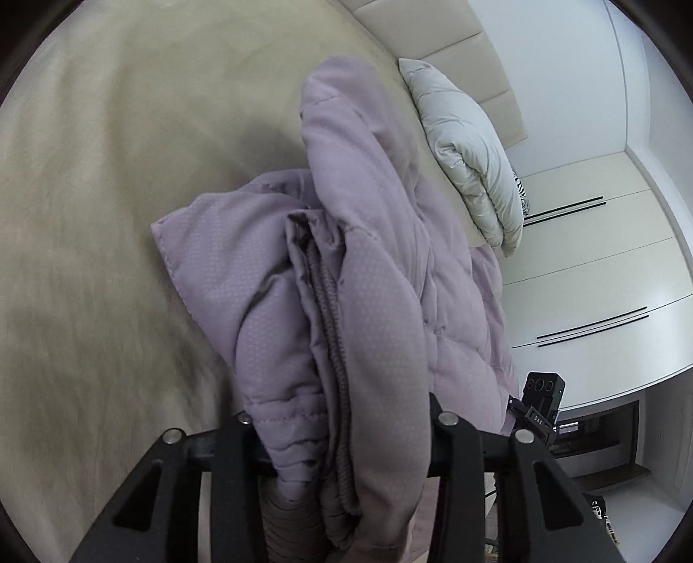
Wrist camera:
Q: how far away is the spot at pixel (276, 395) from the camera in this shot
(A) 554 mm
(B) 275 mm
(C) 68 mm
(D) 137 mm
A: C
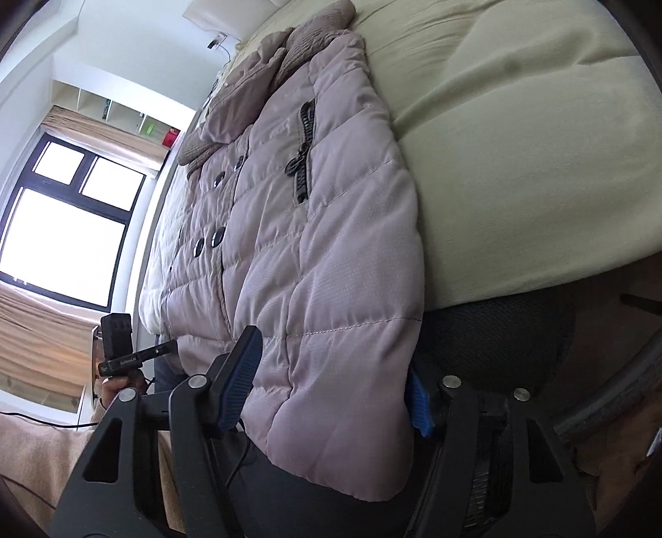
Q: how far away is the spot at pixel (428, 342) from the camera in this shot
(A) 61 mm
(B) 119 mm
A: B
